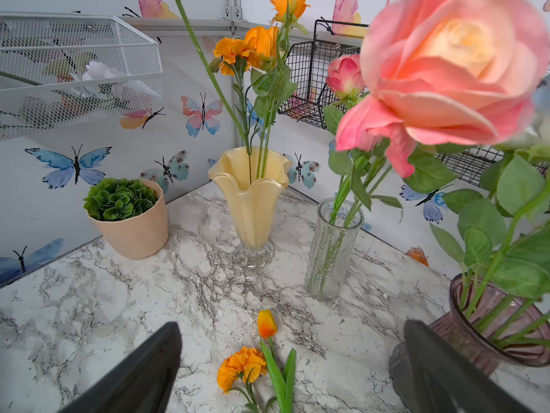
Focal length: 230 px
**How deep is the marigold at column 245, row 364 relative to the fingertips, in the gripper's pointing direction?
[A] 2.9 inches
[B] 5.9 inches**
B

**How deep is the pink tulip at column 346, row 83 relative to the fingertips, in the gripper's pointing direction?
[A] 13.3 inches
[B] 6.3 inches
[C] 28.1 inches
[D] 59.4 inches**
A

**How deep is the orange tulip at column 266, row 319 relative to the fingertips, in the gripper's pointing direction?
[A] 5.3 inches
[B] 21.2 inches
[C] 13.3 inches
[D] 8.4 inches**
D

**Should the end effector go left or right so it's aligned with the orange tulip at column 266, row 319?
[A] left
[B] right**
A

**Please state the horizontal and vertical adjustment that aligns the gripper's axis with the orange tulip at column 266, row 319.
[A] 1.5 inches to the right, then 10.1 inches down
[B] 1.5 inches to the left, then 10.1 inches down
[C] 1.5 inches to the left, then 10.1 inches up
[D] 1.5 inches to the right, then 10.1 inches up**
B

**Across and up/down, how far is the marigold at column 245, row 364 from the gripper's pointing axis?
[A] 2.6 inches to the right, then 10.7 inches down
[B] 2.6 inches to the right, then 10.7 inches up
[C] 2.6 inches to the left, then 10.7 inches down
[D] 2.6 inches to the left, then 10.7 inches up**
C

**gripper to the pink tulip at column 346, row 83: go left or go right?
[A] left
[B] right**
B

